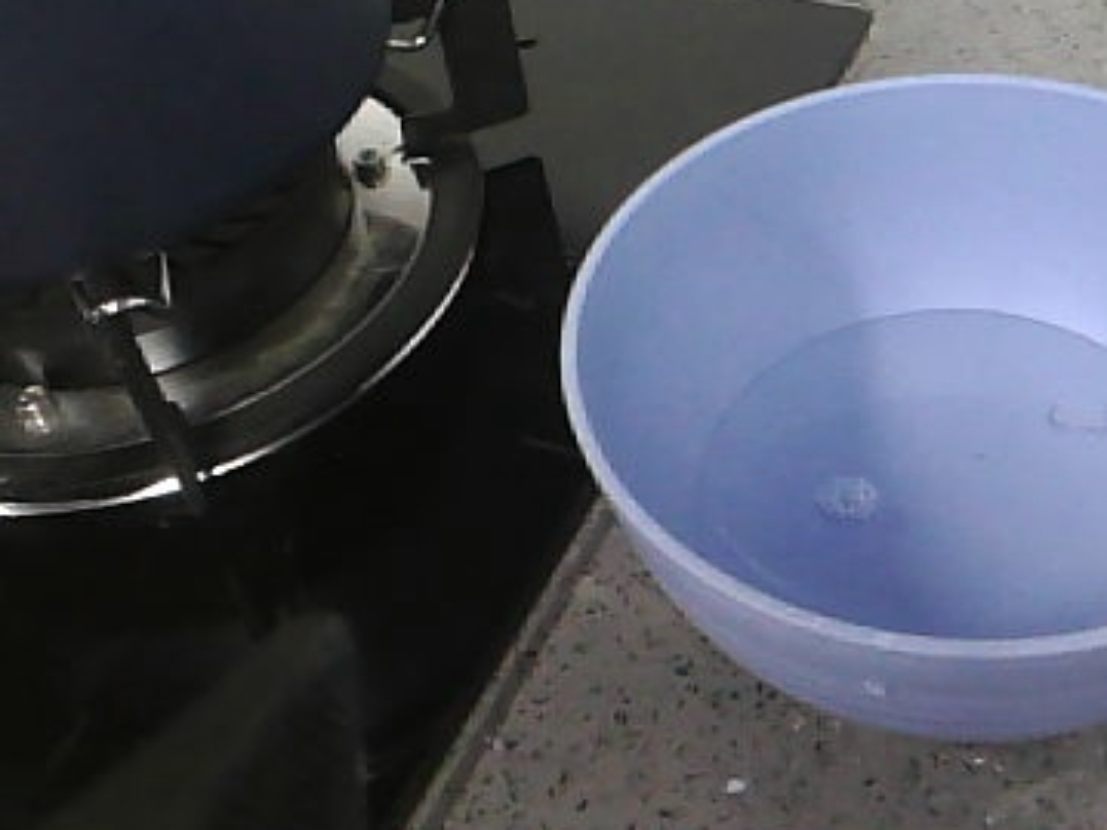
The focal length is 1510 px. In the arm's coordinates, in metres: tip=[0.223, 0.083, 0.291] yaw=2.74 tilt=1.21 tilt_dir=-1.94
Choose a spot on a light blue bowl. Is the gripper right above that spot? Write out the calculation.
Light blue bowl: at (979, 390)
Going straight down, the gripper lands: below the picture
Offset right in the picture ≈ 0.041 m
Offset up in the picture ≈ 0.170 m
Picture right, in the arm's axes = (cos(yaw), sin(yaw)) = (cos(2.74), sin(2.74)) = (-0.920, 0.391)
Picture up, in the arm's axes = (-sin(yaw), cos(yaw)) = (-0.391, -0.920)
Move = offset right · picture right + offset up · picture up = 0.041 · (-0.920, 0.391) + 0.170 · (-0.391, -0.920) = (-0.104, -0.140) m
Target = tip + move = (0.223, 0.083) + (-0.104, -0.140) = (0.119, -0.057) m
Length of the move = √((-0.104)² + (-0.140)²) = 0.174 m
Lined up (within 0.02 m)? 0.174 ≥ 0.02, so no
